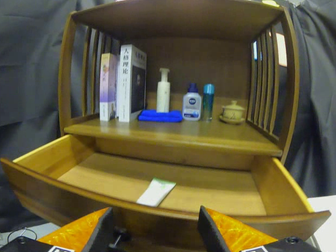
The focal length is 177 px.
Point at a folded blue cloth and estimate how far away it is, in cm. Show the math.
Pixel: (159, 116)
Edges: (138, 115), (182, 116)
Size in the image = √((182 − 138)² + (116 − 115)²) = 44 px
Real size ≈ 13.6 cm
Distance from the camera = focal length × real size ÷ size in the image = 177 × 13.6 ÷ 44 = 54.7 cm
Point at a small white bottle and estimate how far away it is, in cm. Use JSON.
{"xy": [190, 103], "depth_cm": 55.6}
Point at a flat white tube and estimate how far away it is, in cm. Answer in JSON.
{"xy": [156, 191], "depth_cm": 36.3}
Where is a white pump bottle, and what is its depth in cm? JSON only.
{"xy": [163, 90], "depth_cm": 57.0}
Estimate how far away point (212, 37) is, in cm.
54.2
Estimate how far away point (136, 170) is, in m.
0.460
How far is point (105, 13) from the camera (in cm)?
35.3
